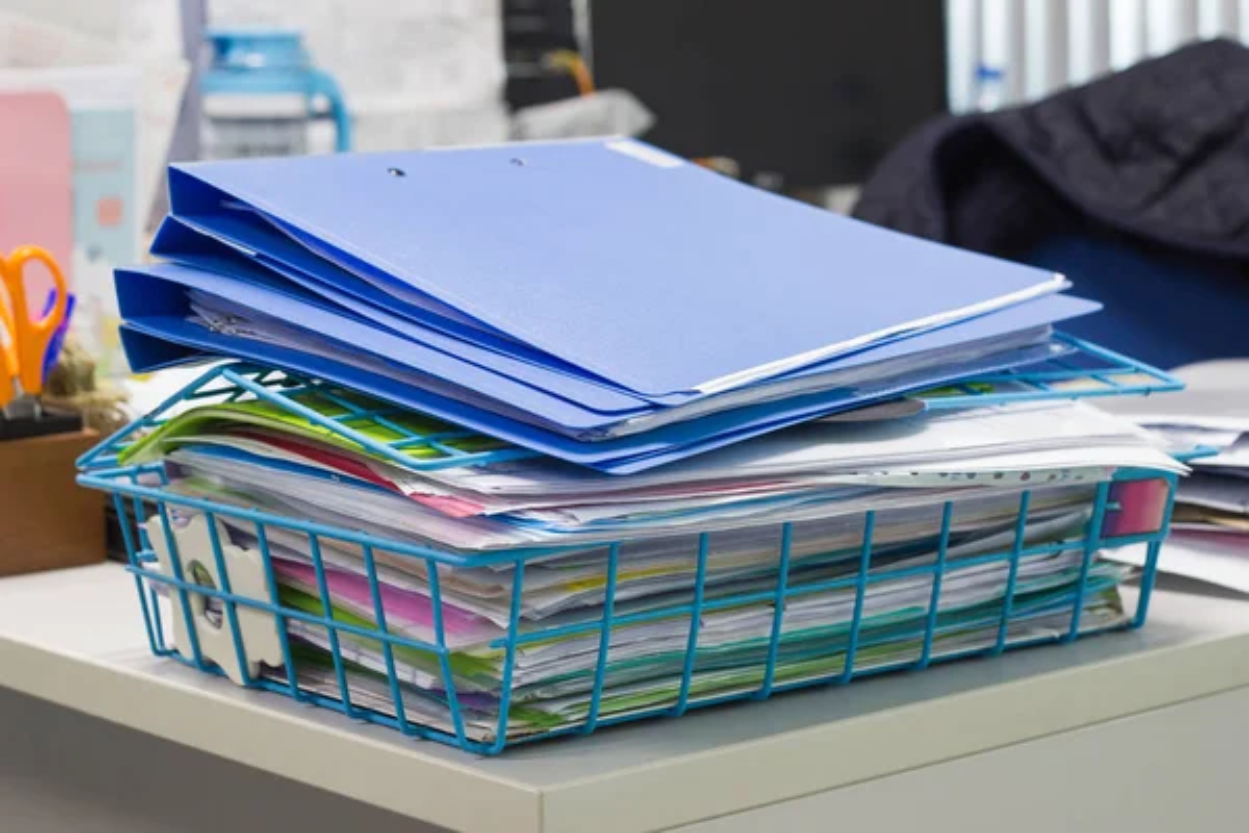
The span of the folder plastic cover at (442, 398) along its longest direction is 35.0 centimetres.
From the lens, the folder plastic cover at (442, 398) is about 100.8 centimetres away.
